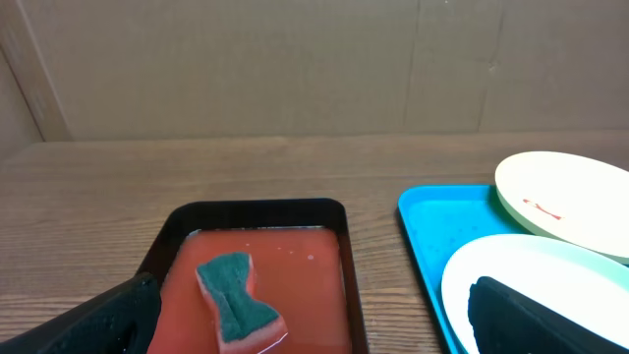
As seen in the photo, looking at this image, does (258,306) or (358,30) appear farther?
(358,30)

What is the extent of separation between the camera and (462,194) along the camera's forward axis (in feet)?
1.361

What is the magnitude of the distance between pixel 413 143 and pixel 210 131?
38.9 cm

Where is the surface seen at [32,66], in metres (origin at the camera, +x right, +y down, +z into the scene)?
(-0.515, -0.203, 0.576)

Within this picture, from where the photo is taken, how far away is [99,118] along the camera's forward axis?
621 mm

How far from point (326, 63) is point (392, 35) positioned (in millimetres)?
121

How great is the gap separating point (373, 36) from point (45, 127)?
2.168ft

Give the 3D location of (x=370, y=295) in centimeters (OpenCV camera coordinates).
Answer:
(5.0, 10.8, 29.3)

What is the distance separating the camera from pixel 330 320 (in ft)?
0.886

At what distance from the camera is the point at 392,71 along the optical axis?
57.2 cm

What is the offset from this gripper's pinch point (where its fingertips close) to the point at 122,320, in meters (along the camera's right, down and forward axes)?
(-0.046, 0.001, -0.018)

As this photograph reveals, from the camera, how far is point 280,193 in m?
0.446

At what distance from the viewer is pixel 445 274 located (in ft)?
0.915

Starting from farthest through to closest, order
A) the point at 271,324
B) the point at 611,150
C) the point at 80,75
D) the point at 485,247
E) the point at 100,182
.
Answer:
the point at 80,75
the point at 611,150
the point at 100,182
the point at 485,247
the point at 271,324

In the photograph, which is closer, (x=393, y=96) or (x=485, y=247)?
(x=485, y=247)

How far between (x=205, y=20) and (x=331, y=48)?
0.715ft

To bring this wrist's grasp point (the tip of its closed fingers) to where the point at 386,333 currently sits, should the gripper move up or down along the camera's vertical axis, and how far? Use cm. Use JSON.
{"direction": "down", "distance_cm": 9.4}

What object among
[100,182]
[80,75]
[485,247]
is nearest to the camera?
[485,247]

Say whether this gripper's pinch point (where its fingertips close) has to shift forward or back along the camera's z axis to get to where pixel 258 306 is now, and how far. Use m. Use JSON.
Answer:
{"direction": "forward", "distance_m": 0.156}

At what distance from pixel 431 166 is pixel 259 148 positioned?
0.965 feet

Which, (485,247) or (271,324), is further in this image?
(485,247)

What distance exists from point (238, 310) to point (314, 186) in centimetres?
23.9

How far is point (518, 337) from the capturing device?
0.244ft

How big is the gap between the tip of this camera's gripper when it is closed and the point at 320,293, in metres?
0.212

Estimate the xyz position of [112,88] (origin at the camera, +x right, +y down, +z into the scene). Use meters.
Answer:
(-0.381, -0.167, 0.593)

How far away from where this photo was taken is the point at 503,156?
0.525 metres

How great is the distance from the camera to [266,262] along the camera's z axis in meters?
0.329
